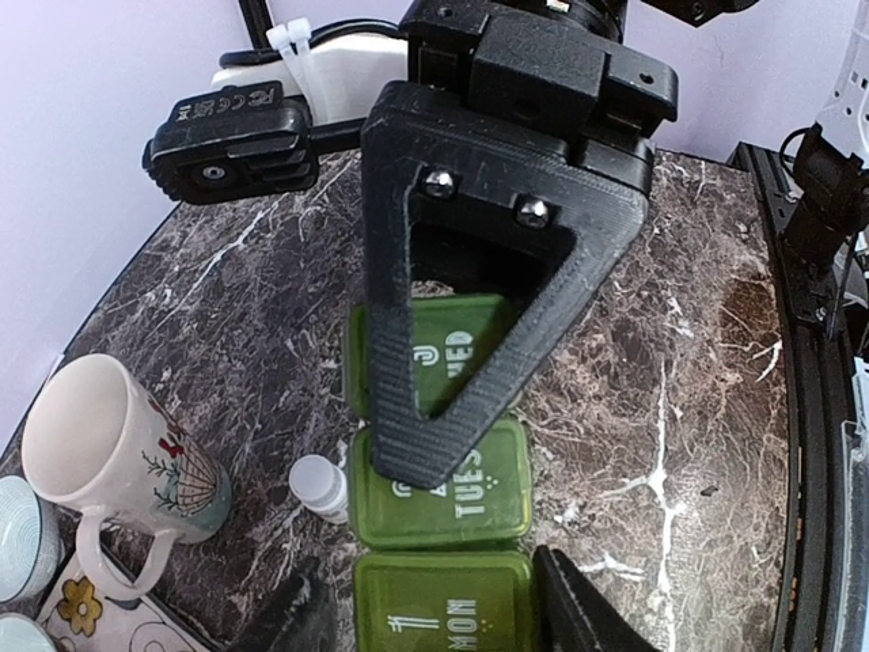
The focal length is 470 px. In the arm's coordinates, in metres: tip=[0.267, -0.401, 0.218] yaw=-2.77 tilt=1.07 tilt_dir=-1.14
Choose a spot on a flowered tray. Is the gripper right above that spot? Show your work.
Flowered tray: at (83, 618)
Spot straight below the gripper: (434, 574)
Offset right in the image ≈ -0.294 m
Offset up in the image ≈ -0.044 m
Image right, in the arm's axes = (cos(yaw), sin(yaw)) = (cos(-2.77), sin(-2.77)) = (-0.932, -0.363)
Image up, in the arm's axes = (-sin(yaw), cos(yaw)) = (0.363, -0.932)
Move = offset right · image right + offset up · image up = -0.294 · (-0.932, -0.363) + (-0.044) · (0.363, -0.932) = (0.258, 0.148) m
New position = tip + move = (0.267, -0.401) + (0.258, 0.148) = (0.525, -0.253) m
Distance to move = √(0.258² + 0.148²) = 0.297 m
Lined up (within 0.02 m)? 0.297 ≥ 0.02, so no
